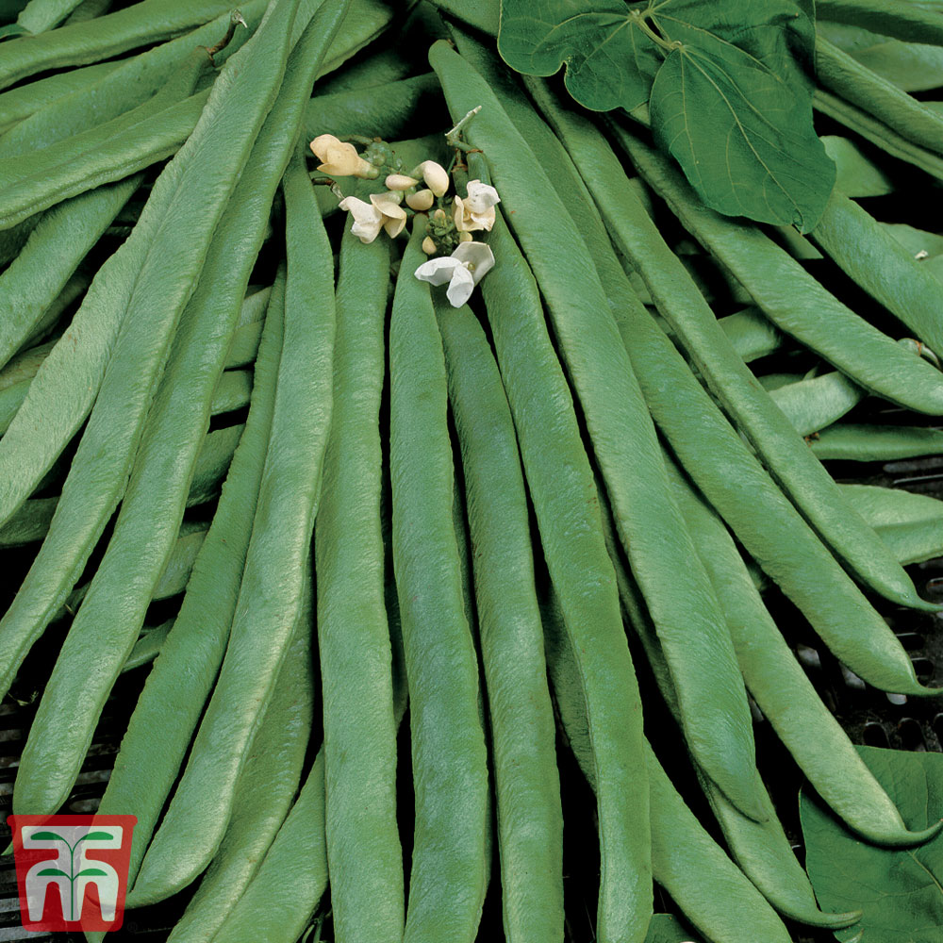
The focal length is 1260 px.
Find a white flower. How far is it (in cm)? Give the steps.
Position in the image: (458, 271)
Opposite edges: (421, 280), (493, 256)
Size in the image = sqrt((493 - 421)**2 + (280 - 256)**2) = 76 px
True size ~ 2.4 cm
Distance = focal length * true size / size in the image = 1260 * 2.4 / 76 = 39.8 cm
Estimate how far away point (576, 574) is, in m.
0.355
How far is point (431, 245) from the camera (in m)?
0.405
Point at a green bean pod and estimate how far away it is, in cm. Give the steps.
Position in the image: (615, 438)
Opposite edges: (450, 48), (753, 807)
Size in the image = sqrt((753 - 450)**2 + (807 - 48)**2) = 817 px
True size ~ 24.5 cm
Distance = focal length * true size / size in the image = 1260 * 24.5 / 817 = 37.8 cm
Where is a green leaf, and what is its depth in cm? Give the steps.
Position in the image: (740, 130)
Opposite edges: (672, 24), (814, 226)
Size in the image = sqrt((814 - 672)**2 + (226 - 24)**2) = 247 px
True size ~ 8.4 cm
Distance = focal length * true size / size in the image = 1260 * 8.4 / 247 = 42.9 cm
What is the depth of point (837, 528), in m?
0.385
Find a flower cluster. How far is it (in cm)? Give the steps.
Position in the image: (418, 200)
Opposite edges: (318, 136), (491, 266)
Size in the image = sqrt((491 - 318)**2 + (266 - 136)**2) = 216 px
True size ~ 7.0 cm
Distance = focal length * true size / size in the image = 1260 * 7.0 / 216 = 40.8 cm
